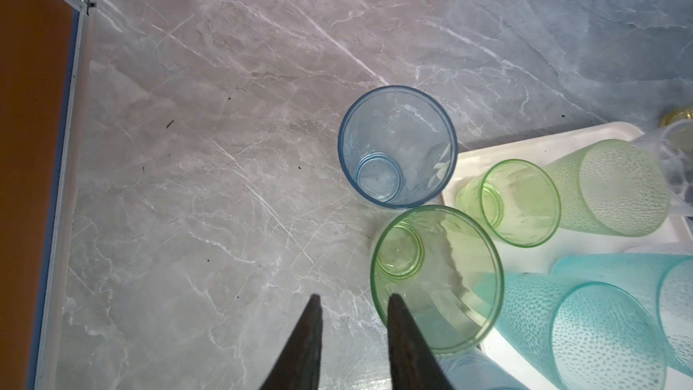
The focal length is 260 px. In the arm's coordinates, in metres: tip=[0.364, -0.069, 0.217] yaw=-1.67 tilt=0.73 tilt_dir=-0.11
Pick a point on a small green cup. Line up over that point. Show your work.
Small green cup: at (511, 199)
Where the gripper would land: (350, 261)
Error right in the image ≈ 0.179 m
Error up in the image ≈ 0.063 m
Image right, in the arm's axes = (cos(yaw), sin(yaw)) = (cos(-1.67), sin(-1.67)) = (-0.099, -0.995)
Image up, in the arm's axes = (-sin(yaw), cos(yaw)) = (0.995, -0.099)
Move = error right × image right + error up × image up = 0.179 × (-0.099, -0.995) + 0.063 × (0.995, -0.099) = (0.045, -0.184) m
New position = tip + move = (0.364, -0.069) + (0.045, -0.184) = (0.409, -0.253) m
Length of the move = √(0.045² + (-0.184)²) = 0.189 m
Lined up before the move (within 0.02 m)? 0.189 ≥ 0.02, so no
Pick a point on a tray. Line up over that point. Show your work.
Tray: at (541, 150)
Where the gripper would land: (350, 261)
Error right in the image ≈ 0.239 m
Error up in the image ≈ 0.123 m
Image right, in the arm's axes = (cos(yaw), sin(yaw)) = (cos(-1.67), sin(-1.67)) = (-0.099, -0.995)
Image up, in the arm's axes = (-sin(yaw), cos(yaw)) = (0.995, -0.099)
Move = error right × image right + error up × image up = 0.239 × (-0.099, -0.995) + 0.123 × (0.995, -0.099) = (0.099, -0.250) m
New position = tip + move = (0.364, -0.069) + (0.099, -0.250) = (0.463, -0.319) m
Length of the move = √(0.099² + (-0.250)²) = 0.269 m
Lined up before the move (within 0.02 m)? 0.269 ≥ 0.02, so no
